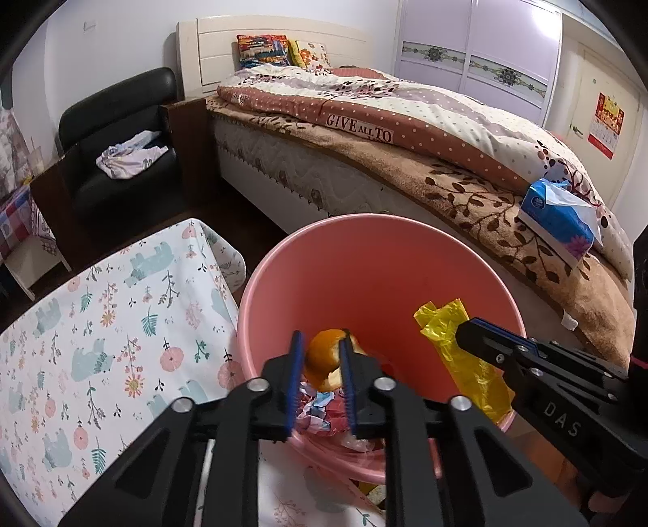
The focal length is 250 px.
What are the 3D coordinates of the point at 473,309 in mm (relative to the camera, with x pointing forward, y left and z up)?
(211, -148, -33)

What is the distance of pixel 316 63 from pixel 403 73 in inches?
56.53

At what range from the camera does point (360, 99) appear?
0.491 meters

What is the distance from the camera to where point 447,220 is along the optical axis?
0.360 meters

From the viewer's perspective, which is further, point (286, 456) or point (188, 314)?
point (188, 314)

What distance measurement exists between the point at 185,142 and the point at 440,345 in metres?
1.169

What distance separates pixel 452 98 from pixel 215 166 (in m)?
1.045

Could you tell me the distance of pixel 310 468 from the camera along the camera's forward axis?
11.8cm

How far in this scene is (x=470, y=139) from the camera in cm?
33.9

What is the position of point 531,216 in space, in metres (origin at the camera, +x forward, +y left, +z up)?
(0.277, -0.324, 0.092)

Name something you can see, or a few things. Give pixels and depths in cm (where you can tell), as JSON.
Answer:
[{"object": "pink bin", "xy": [364, 259], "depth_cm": 25.2}, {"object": "orange peel", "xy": [324, 358]}]

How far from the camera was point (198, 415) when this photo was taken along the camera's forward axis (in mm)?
65

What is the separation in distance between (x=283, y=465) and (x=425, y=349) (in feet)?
0.741

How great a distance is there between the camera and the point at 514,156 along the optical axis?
303 mm

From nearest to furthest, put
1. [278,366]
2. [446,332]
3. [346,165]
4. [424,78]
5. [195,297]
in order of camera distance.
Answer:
1. [278,366]
2. [446,332]
3. [195,297]
4. [346,165]
5. [424,78]

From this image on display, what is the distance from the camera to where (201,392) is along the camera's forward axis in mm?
148

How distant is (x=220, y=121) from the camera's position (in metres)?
0.858

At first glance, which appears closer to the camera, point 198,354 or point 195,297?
point 198,354
